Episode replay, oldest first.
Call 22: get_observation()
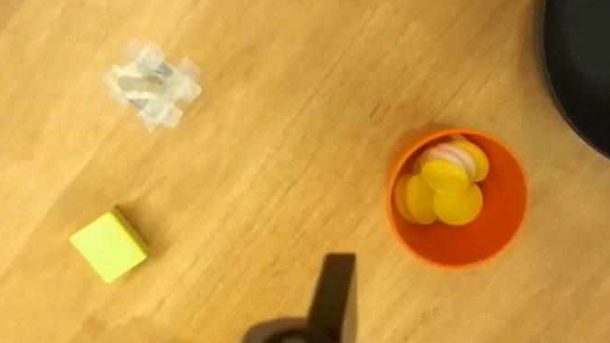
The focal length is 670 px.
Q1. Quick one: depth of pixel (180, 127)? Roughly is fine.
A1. Approximately 17 inches.

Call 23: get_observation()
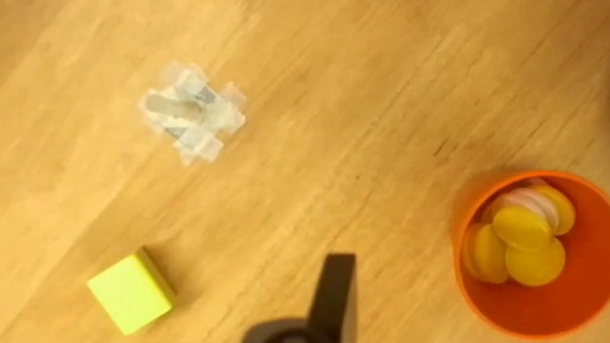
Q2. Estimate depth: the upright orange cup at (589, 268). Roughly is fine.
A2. It's about 12 inches away.

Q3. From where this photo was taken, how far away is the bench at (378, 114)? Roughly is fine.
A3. Estimated at 14 inches.

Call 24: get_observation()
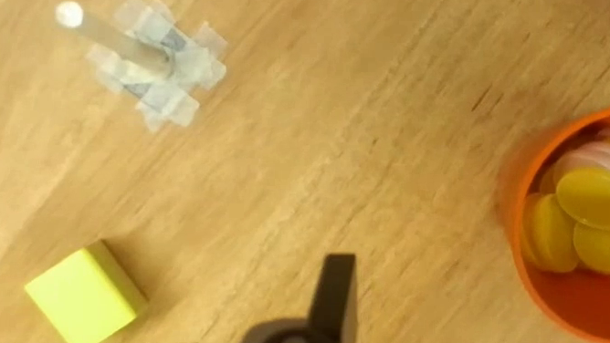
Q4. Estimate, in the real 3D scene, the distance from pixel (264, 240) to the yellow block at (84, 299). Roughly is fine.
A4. Around 3 inches, point to point.

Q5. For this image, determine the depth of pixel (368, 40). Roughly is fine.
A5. It's roughly 11 inches from the lens.

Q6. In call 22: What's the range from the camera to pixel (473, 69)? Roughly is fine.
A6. It's about 16 inches away.

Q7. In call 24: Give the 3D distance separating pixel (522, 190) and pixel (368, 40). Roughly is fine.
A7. 4 inches or so.

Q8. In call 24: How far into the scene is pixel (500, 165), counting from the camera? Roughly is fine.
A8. Roughly 11 inches.

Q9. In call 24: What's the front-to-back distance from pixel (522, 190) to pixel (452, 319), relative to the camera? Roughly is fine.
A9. Something like 4 inches.

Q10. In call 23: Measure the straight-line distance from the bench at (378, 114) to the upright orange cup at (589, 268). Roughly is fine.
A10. Somewhere around 5 inches.

